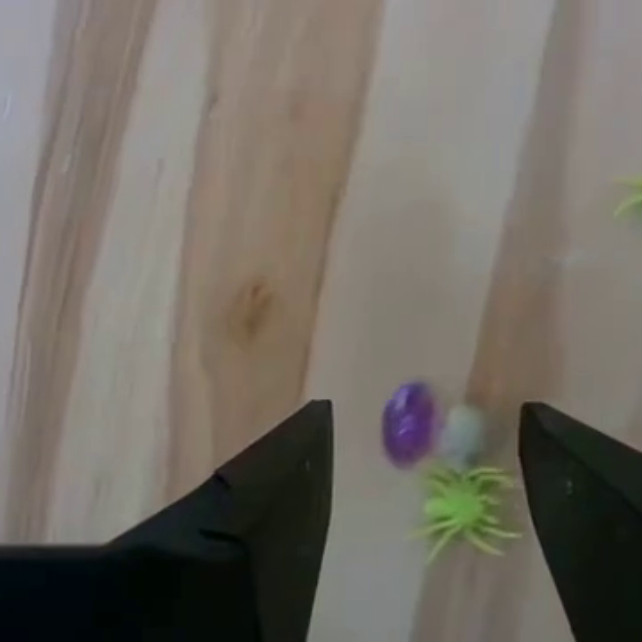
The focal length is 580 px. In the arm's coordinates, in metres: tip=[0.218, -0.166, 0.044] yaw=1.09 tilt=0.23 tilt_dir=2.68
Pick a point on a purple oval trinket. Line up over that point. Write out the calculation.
Purple oval trinket: at (409, 421)
Going straight down, the gripper lands at: (414, 372)
Gap right in the image ~ -0.001 m
Gap up in the image ~ -0.014 m
Image right, in the arm's axes = (cos(yaw), sin(yaw)) = (cos(1.09), sin(1.09)) = (0.462, 0.887)
Image up, in the arm's axes = (-sin(yaw), cos(yaw)) = (-0.887, 0.462)
Move = gap right * image right + gap up * image up = -0.001 * (0.462, 0.887) + (-0.014) * (-0.887, 0.462) = (0.012, -0.007) m
Goal = tip + move = (0.218, -0.166) + (0.012, -0.007) = (0.230, -0.173) m
Length of the move = sqrt(0.012**2 + (-0.007)**2) = 0.014 m
Lined up to begin with (within 0.02 m)? 0.014 < 0.02, so yes
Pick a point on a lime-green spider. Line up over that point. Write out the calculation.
Lime-green spider: at (466, 507)
Going straight down, the gripper lands at: (414, 372)
Gap right in the image ~ 0.015 m
Gap up in the image ~ -0.040 m
Image right, in the arm's axes = (cos(yaw), sin(yaw)) = (cos(1.09), sin(1.09)) = (0.462, 0.887)
Image up, in the arm's axes = (-sin(yaw), cos(yaw)) = (-0.887, 0.462)
Move = gap right * image right + gap up * image up = 0.015 * (0.462, 0.887) + (-0.040) * (-0.887, 0.462) = (0.042, -0.005) m
Goal = tip + move = (0.218, -0.166) + (0.042, -0.005) = (0.260, -0.171) m
Length of the move = sqrt(0.042**2 + (-0.005)**2) = 0.042 m
Lined up to begin with (within 0.02 m)? 0.042 >= 0.02, so no
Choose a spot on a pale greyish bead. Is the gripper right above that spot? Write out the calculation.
Pale greyish bead: at (466, 432)
Going straight down, the gripper lands at: (414, 372)
Gap right in the image ~ 0.015 m
Gap up in the image ~ -0.017 m
Image right, in the arm's axes = (cos(yaw), sin(yaw)) = (cos(1.09), sin(1.09)) = (0.462, 0.887)
Image up, in the arm's axes = (-sin(yaw), cos(yaw)) = (-0.887, 0.462)
Move = gap right * image right + gap up * image up = 0.015 * (0.462, 0.887) + (-0.017) * (-0.887, 0.462) = (0.022, 0.005) m
Goal = tip + move = (0.218, -0.166) + (0.022, 0.005) = (0.240, -0.161) m
Length of the move = sqrt(0.022**2 + 0.005**2) = 0.023 m
Lined up (within 0.02 m)? 0.023 >= 0.02, so no
